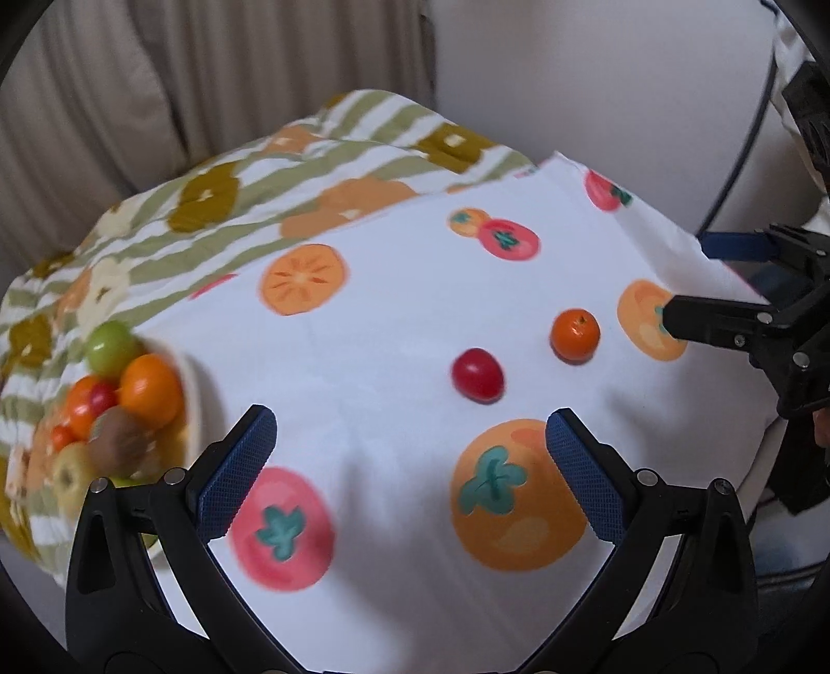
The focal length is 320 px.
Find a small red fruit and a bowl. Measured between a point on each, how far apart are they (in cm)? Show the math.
Small red fruit: at (476, 375), depth ≈ 18.8 cm
Bowl: at (193, 398), depth ≈ 17.0 cm
Gap across the image ≈ 18.5 cm
Depth gap = 18.8 - 17.0 = 1.8 cm
Total distance = sqrt(gap across the image^2 + depth gap^2) = sqrt(18.5^2 + 1.8^2) = 18.6 cm
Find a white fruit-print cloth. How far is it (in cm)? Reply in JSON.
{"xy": [393, 332], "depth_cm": 23.4}
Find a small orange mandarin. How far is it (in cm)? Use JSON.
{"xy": [575, 334], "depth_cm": 19.5}
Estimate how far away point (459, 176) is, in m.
0.670
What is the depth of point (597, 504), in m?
0.067
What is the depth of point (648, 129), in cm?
49.0
